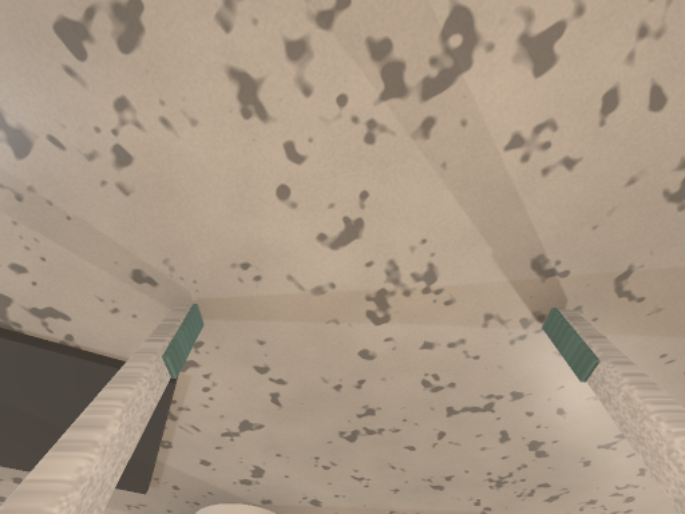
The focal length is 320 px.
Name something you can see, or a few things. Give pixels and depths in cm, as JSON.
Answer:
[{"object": "tile", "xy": [56, 398], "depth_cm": 11.8}]

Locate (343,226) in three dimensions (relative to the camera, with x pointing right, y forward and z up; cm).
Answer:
(0.0, 8.3, 0.8)

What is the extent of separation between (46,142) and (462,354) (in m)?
0.129

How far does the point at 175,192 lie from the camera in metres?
0.079

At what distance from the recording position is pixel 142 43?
6.2cm

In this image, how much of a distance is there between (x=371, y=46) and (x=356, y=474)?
0.564ft

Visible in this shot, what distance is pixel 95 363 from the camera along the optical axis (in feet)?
0.353

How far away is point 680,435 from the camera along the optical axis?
0.201 feet

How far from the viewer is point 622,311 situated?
96 mm

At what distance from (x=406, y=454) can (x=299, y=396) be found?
2.40 inches

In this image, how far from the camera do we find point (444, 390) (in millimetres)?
118

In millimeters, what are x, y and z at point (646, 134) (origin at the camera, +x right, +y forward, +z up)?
(67, 70, 27)

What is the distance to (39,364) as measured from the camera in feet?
0.355

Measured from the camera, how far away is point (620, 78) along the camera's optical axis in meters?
0.064

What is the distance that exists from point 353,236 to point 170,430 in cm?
12.1
